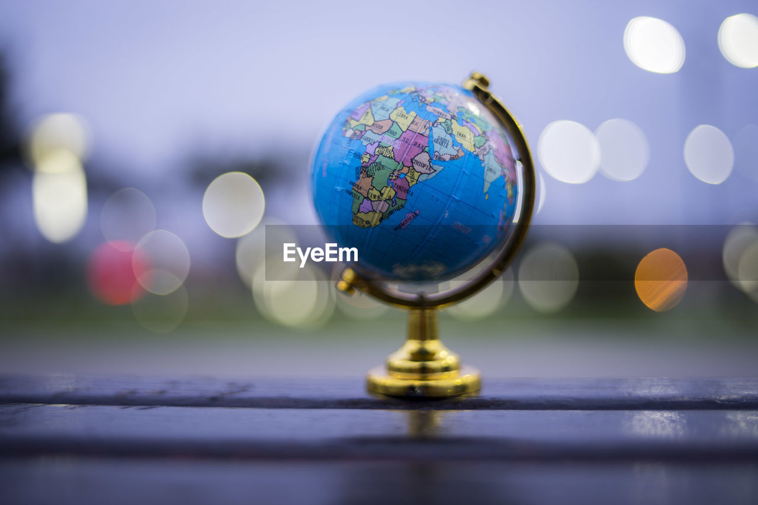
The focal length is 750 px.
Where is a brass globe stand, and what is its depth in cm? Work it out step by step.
Position in the image: (423, 308)
Edges: (402, 397), (514, 120)
Apparent size = √((514 - 402)² + (397 - 120)²) = 299 px
Actual size ≈ 12.7 cm
Depth = focal length × actual size / apparent size = 750 × 12.7 / 299 = 31.9 cm
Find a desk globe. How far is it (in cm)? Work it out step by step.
Position in the image: (423, 211)
Edges: (421, 396), (425, 84)
Apparent size = √((425 - 421)² + (396 - 84)²) = 312 px
Actual size ≈ 12.4 cm
Depth = focal length × actual size / apparent size = 750 × 12.4 / 312 = 29.8 cm
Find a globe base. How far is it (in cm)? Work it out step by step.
Position in the image: (424, 365)
Edges: (371, 370), (478, 372)
Apparent size = √((478 - 371)² + (372 - 370)²) = 107 px
Actual size ≈ 4.6 cm
Depth = focal length × actual size / apparent size = 750 × 4.6 / 107 = 32.2 cm
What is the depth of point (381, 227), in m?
0.291
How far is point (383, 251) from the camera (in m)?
0.298
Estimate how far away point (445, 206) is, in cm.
28.7
